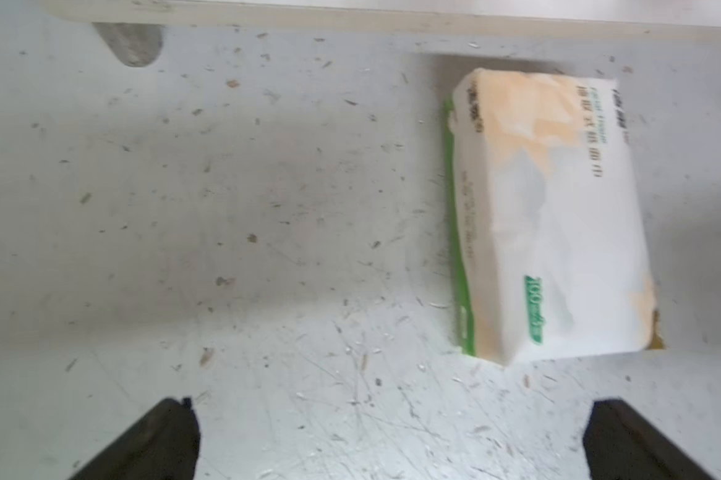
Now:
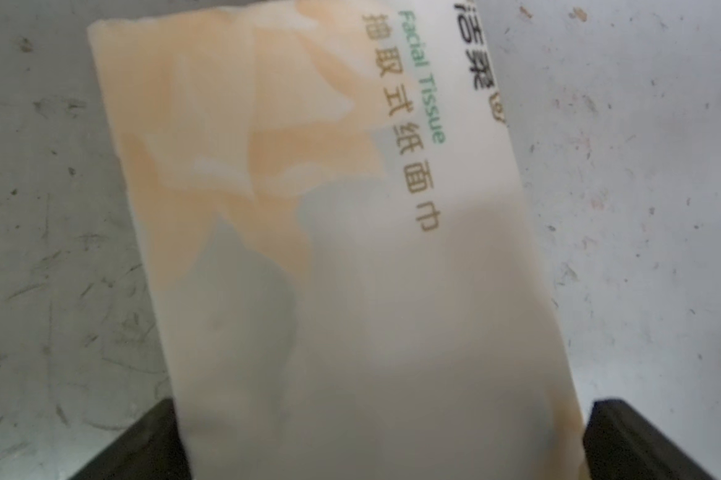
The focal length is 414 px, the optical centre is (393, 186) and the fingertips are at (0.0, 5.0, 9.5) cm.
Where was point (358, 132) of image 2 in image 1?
[573, 129]
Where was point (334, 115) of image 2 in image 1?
[565, 121]
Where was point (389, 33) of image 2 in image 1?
[586, 94]
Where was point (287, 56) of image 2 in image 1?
[549, 94]
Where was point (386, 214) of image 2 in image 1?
[581, 165]
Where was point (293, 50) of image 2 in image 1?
[551, 93]
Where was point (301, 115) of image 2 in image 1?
[554, 117]
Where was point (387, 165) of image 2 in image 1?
[583, 145]
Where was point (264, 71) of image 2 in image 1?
[541, 98]
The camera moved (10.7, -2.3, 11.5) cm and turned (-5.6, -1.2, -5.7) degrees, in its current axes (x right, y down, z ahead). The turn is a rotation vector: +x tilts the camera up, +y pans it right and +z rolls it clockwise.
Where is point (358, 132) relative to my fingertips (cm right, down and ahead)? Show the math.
In image 1: (573, 129)
Lens distortion: small
With the camera's turn undone = (573, 129) rotated by (5.6, 1.2, 5.7) degrees = (593, 106)
Parallax in x = 593 - 358 = 235 px
Pixels from centre = 593 - 393 = 200 px
Depth = (focal length * move right - pixels from centre * move ahead) / parallax = (414 * 10.7 - 200 * 11.5) / 235 = (4429.8 - 2300) / 235 = 2129.8 / 235 = 9.1 cm
Right of the camera = (x - centre x) * depth / focal length = (358 - 393) * 9.1 / 414 = -0.8 cm
Down from the camera = (y - centre y) * depth / focal length = (132 - 186) * 9.1 / 414 = -1.2 cm
Offset = (right, down, depth) - fingertips = (-0.8, -1.2, 9.1) - (0.0, 5.0, 9.5) = (-0.8, -6.2, -0.4) cm
Between the fingers? no
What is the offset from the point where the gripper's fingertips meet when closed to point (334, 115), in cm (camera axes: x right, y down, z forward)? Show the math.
In image 1: (565, 121)
Lens distortion: small
With the camera's turn undone = (565, 121) rotated by (5.6, 1.2, 5.7) degrees = (586, 97)
Parallax in x = 586 - 334 = 252 px
Pixels from centre = 586 - 393 = 193 px
Depth = (focal length * move right - pixels from centre * move ahead) / parallax = (414 * 10.7 - 193 * 11.5) / 252 = (4429.8 - 2219.5) / 252 = 2210.3 / 252 = 8.8 cm
Right of the camera = (x - centre x) * depth / focal length = (334 - 393) * 8.8 / 414 = -1.3 cm
Down from the camera = (y - centre y) * depth / focal length = (115 - 186) * 8.8 / 414 = -1.5 cm
Offset = (right, down, depth) - fingertips = (-1.3, -1.5, 8.8) - (0.0, 5.0, 9.5) = (-1.3, -6.5, -0.7) cm
Between the fingers? no
